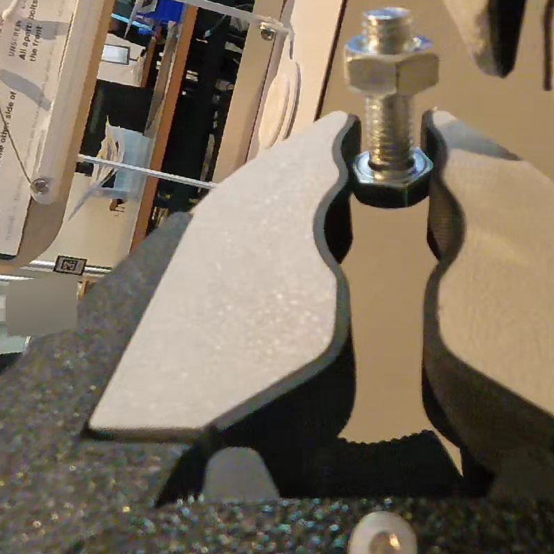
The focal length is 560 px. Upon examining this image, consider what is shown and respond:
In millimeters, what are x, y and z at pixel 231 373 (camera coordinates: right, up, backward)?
(-4, -11, -74)

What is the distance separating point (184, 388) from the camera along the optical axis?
74 mm

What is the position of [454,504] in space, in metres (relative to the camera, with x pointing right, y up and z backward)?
(0.017, -0.020, -0.055)

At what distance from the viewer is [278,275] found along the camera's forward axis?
0.085 m

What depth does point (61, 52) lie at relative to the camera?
0.432 m

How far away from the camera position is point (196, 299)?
8.4 cm

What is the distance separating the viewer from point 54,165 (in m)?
0.441

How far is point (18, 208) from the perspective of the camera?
1.506 feet

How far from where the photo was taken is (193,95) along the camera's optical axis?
1854 mm

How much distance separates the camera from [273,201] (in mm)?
98

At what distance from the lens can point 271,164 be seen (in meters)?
0.106

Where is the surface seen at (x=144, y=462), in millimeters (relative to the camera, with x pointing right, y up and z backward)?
(-13, -18, -68)
